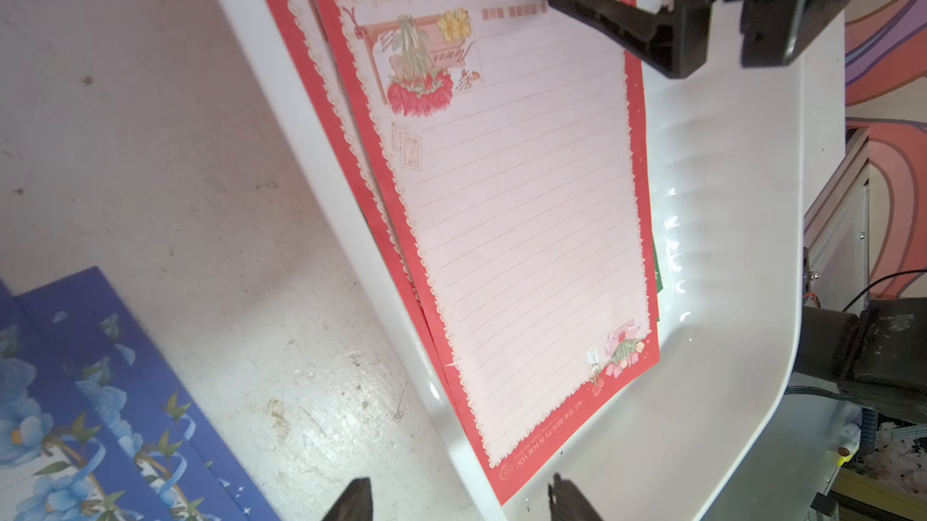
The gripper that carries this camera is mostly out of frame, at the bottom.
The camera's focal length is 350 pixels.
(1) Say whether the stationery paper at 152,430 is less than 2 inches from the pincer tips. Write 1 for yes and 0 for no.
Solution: 0
